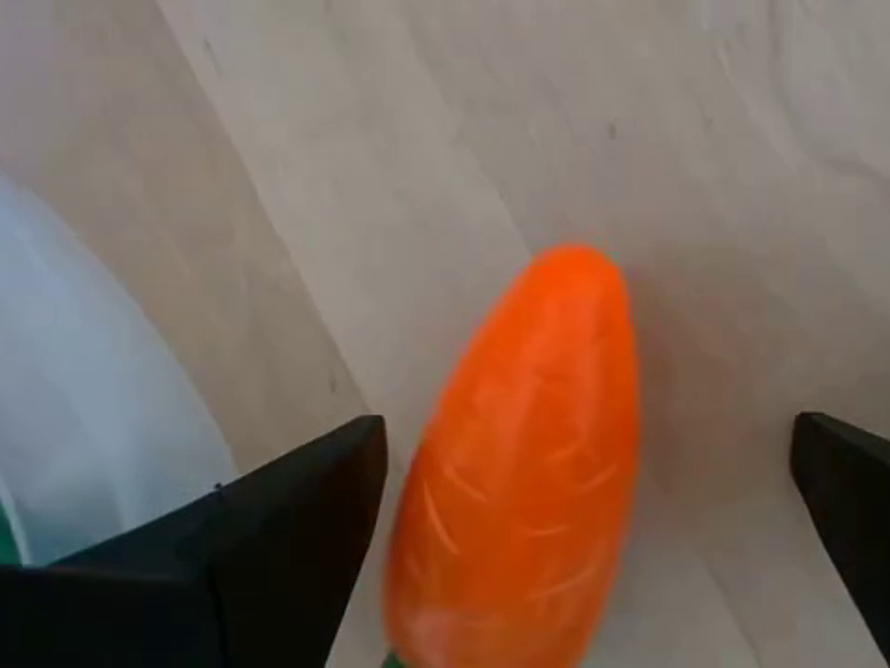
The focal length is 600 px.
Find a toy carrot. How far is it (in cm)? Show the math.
Position in the image: (518, 484)
Edge pixels: (422, 442), (632, 486)
Size in pixels = sqrt((632 - 422)^2 + (486 - 442)^2) = 215 px
Actual size ≈ 3.4 cm
Depth = focal length * actual size / size in pixels = 600 * 3.4 / 215 = 9.5 cm
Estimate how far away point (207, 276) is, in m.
0.133
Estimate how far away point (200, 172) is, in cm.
13.1
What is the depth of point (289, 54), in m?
0.125
